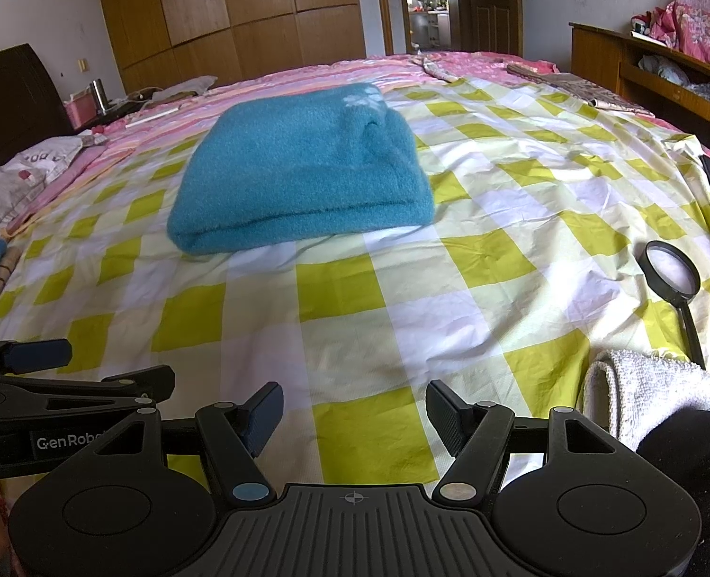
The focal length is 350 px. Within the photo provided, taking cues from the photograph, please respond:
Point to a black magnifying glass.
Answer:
(672, 279)

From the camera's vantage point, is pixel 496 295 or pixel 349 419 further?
pixel 496 295

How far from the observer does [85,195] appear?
47.9cm

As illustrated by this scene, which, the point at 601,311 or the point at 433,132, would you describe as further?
the point at 433,132

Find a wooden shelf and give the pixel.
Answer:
(658,70)

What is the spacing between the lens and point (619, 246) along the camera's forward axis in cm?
22.9

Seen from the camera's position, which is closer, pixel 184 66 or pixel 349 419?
pixel 349 419

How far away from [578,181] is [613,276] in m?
0.148

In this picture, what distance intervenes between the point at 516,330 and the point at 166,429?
0.603 ft

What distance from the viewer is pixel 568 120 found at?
0.456 meters

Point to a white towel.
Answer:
(644, 392)

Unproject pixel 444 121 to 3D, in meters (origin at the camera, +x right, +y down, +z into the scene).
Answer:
(0.123, -0.233, 0.442)

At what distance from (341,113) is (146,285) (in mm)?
236

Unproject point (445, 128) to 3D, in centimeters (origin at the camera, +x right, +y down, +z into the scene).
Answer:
(11.9, -21.2, 42.2)

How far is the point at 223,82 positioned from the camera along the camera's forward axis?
1.906m

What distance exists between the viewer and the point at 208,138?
31.8 cm

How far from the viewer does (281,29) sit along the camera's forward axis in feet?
5.749

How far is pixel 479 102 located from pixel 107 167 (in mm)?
819

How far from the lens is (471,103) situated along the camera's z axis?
519 mm

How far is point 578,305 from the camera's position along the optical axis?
0.639ft
